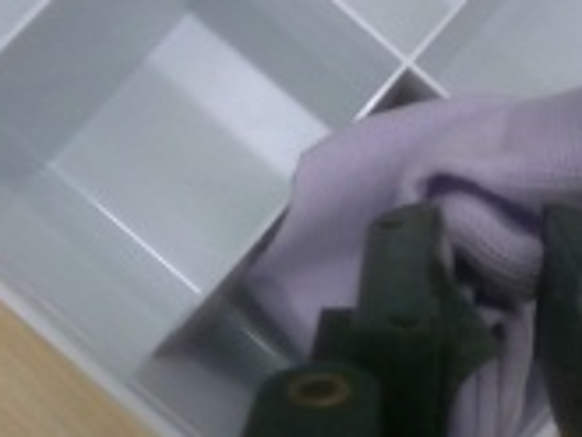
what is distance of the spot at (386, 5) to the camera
~21.2 centimeters
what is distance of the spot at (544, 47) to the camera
~20.8 centimeters
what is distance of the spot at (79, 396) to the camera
~21.0 centimeters
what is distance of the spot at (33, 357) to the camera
~21.2 centimeters
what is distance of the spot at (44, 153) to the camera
~20.9 centimeters
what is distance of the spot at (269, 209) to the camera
~21.0 centimeters
